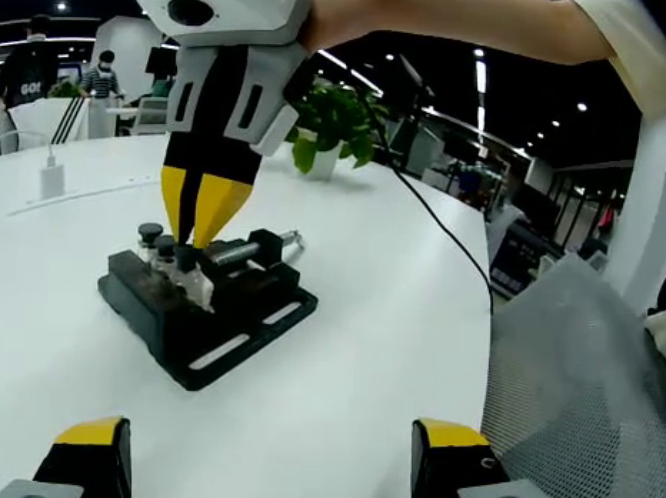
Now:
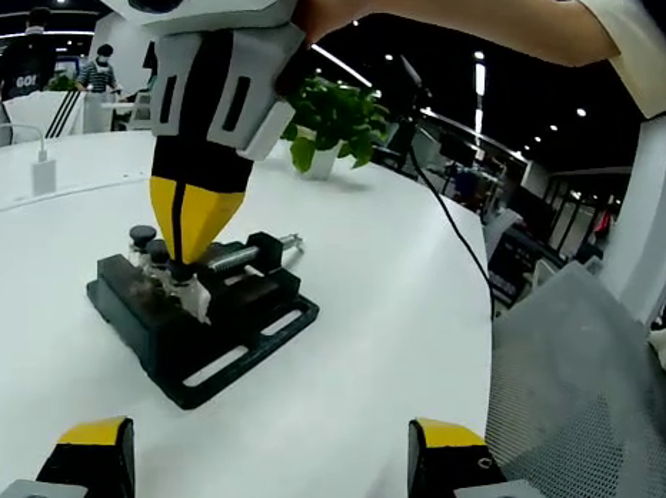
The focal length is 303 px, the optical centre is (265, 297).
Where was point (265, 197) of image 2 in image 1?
[266, 197]
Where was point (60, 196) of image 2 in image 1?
[69, 199]
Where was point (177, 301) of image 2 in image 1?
[183, 291]
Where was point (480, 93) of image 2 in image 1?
[482, 91]
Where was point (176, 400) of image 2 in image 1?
[181, 382]
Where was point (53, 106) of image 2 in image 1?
[58, 112]
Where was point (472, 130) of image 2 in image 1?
[475, 128]
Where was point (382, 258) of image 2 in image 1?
[382, 254]
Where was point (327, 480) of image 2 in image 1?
[325, 458]
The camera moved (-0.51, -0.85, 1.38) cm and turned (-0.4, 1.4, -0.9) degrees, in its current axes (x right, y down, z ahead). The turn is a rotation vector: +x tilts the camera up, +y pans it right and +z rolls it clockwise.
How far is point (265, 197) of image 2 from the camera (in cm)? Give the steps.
In image 1: (266, 197)
Lens distortion: small
Corrected for the turn = (266, 197) rotated by (0.4, -1.4, 0.9) degrees = (260, 195)
Shift in x = 260 − 265 = -5 px, too small to triangulate
Estimated depth ≈ 51.6 cm
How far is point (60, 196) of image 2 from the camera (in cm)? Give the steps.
In image 1: (69, 199)
Lens distortion: too large to triangulate
Estimated depth ≈ 35.5 cm
